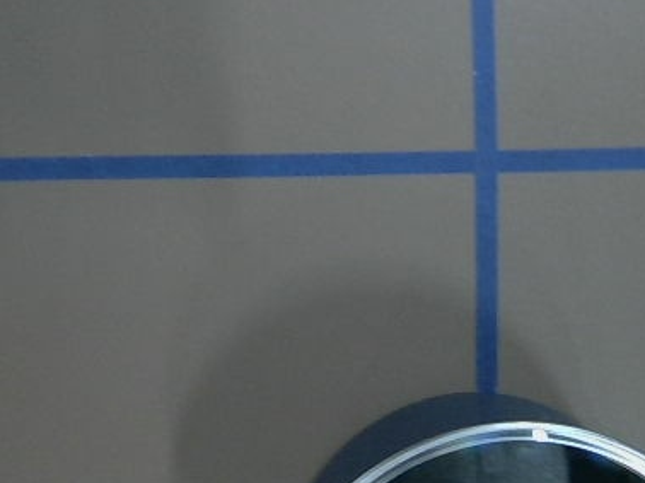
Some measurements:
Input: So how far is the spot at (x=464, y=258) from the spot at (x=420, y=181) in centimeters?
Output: Just about 3.9 centimeters.
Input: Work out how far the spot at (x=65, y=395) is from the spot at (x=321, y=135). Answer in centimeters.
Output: Roughly 16.0 centimeters.
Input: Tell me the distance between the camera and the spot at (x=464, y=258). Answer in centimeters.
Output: 35.0 centimeters or so.
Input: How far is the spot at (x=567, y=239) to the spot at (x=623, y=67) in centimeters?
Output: ~8.0 centimeters
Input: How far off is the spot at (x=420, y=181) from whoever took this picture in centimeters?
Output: 34.9 centimeters or so.
